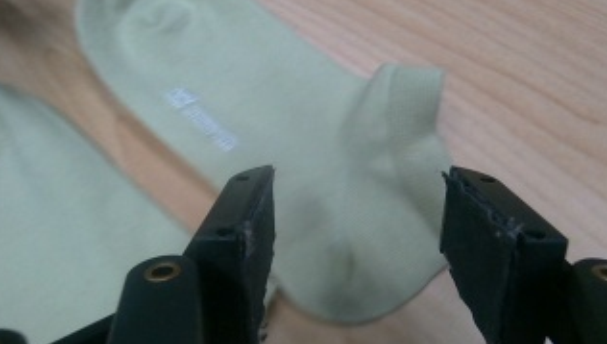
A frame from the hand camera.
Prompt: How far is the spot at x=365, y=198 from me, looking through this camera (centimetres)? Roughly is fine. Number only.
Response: 15

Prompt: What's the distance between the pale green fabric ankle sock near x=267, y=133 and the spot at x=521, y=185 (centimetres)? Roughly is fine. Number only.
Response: 10

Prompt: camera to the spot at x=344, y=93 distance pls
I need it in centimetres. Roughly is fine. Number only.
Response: 18

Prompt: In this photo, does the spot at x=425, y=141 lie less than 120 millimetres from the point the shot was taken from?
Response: No

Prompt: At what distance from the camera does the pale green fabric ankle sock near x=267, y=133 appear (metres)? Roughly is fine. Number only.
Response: 0.17

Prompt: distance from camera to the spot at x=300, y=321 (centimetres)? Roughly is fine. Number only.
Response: 13

